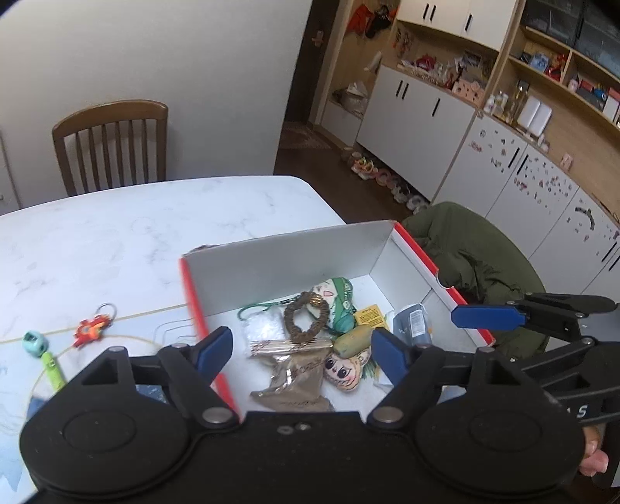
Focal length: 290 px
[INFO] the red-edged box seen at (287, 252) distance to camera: 33 cm.
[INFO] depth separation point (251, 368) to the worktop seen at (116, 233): 9 cm.
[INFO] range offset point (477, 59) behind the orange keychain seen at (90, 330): 124 cm.
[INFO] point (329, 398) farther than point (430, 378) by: 22 cm.
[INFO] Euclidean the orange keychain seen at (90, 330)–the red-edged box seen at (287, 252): 26 cm.
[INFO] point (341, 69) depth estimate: 247 cm.
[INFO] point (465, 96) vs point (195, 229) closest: Point (195, 229).
